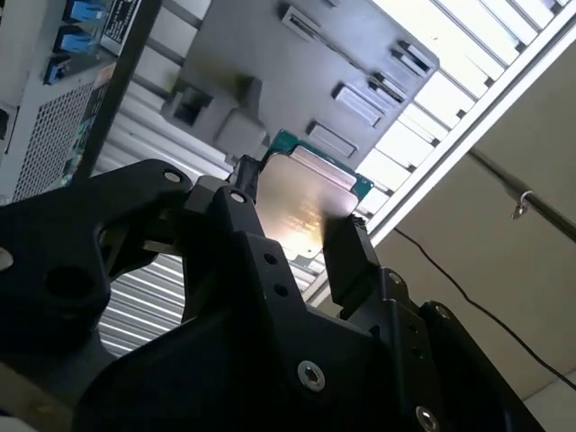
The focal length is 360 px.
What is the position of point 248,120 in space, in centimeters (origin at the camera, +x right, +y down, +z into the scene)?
(-2.7, -6.6, 24.6)

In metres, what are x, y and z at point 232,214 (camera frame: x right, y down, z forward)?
(-0.015, 0.000, 0.098)

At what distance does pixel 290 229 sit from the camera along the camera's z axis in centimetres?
15.2

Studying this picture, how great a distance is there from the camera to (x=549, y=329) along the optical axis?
189.7cm

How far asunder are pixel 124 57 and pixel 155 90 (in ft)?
0.14

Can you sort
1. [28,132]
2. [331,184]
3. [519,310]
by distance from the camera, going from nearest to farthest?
1. [331,184]
2. [28,132]
3. [519,310]

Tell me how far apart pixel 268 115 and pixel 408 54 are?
150 mm

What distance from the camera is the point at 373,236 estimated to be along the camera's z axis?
483 millimetres

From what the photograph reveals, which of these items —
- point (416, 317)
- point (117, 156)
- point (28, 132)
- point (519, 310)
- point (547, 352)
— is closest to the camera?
point (416, 317)

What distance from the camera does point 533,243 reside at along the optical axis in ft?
5.06

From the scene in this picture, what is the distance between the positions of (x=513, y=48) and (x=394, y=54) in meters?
0.13

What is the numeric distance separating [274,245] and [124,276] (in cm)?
48.1

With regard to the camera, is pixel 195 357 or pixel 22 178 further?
pixel 22 178

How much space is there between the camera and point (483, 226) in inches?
58.31

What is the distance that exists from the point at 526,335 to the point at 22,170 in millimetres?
2332

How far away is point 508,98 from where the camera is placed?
0.39 meters

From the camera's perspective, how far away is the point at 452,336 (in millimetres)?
102

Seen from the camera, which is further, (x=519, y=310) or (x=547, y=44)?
(x=519, y=310)

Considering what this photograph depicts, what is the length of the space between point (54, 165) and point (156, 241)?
285mm

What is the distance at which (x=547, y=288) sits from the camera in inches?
66.93

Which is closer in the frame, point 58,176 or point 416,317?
point 416,317

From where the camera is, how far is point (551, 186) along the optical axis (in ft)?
4.64

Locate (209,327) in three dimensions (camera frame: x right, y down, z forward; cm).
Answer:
(-1.6, 2.3, 7.2)
